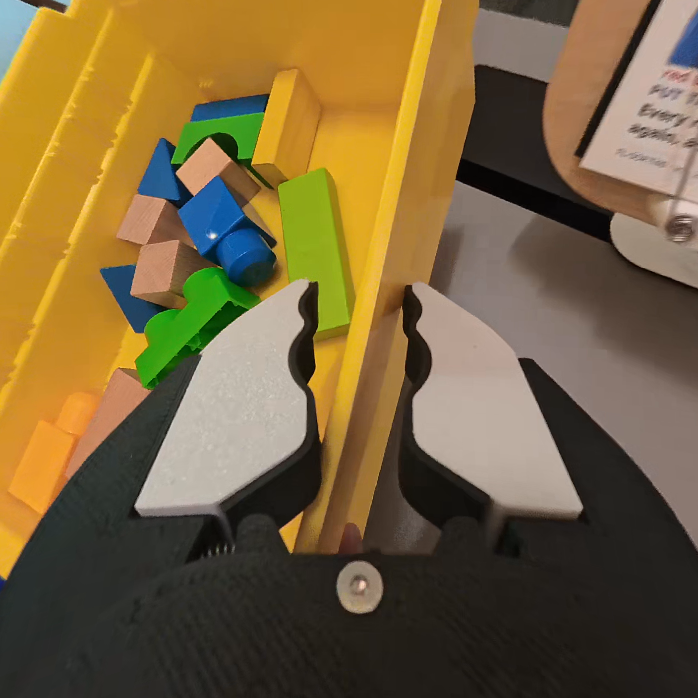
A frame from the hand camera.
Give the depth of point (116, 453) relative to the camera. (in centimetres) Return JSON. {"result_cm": 7.4}
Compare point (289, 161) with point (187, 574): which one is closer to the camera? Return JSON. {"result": "point (187, 574)"}
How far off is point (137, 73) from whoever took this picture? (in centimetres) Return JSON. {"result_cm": 23.8}
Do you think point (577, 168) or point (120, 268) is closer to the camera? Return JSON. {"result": "point (577, 168)"}
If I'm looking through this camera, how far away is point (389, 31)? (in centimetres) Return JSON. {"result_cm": 17.9}
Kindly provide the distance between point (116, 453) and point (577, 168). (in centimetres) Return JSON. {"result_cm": 21.2}
